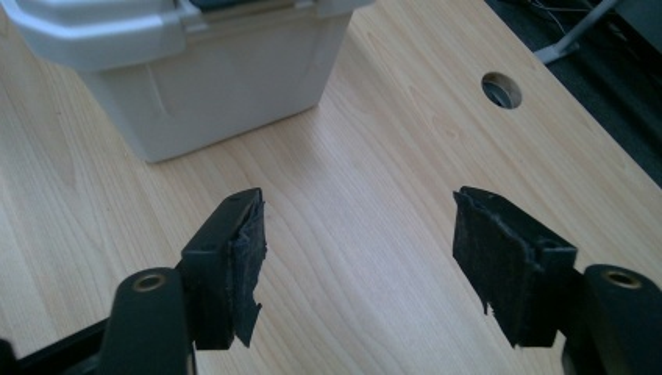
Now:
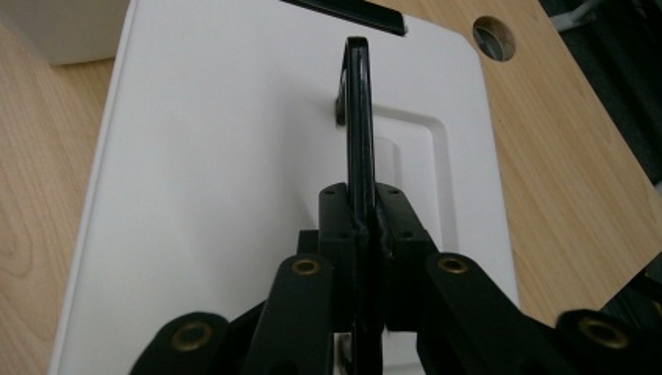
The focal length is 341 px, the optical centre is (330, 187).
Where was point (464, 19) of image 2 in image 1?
[473, 77]
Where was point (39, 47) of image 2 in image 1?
[146, 151]
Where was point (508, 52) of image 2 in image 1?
[515, 99]
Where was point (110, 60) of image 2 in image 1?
[191, 152]
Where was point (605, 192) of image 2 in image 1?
[630, 214]
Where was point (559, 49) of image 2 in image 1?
[559, 90]
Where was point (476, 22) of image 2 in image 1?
[483, 78]
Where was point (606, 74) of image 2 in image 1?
[600, 95]
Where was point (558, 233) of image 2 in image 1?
[594, 257]
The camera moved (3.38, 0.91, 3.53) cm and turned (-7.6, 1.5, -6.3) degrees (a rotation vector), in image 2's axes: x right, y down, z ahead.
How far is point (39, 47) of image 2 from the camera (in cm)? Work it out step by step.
Same point in image 1: (146, 151)
Lens distortion: small
With the camera's turn undone = (146, 151) rotated by (7.6, -1.5, 6.3) degrees = (137, 82)
Shift in x = 137 - 39 = 98 px
Pixels from centre = 137 - 330 = -193 px
Depth = (focal length × move right - pixels from centre × move ahead) / shift = (341 × 3.38 - (-193) × 3.53) / 98 = (1152.58 - (-681.29)) / 98 = 1833.87 / 98 = 18.7 cm
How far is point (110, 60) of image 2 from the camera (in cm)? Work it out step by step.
Same point in image 1: (191, 152)
Lens distortion: small
With the camera's turn undone = (191, 152) rotated by (7.6, -1.5, 6.3) degrees = (184, 89)
Shift in x = 184 - 110 = 74 px
Pixels from centre = 184 - 330 = -146 px
Depth = (focal length × move right - pixels from centre × move ahead) / shift = (341 × 3.38 - (-146) × 3.53) / 74 = (1152.58 - (-515.38)) / 74 = 1667.96 / 74 = 22.5 cm
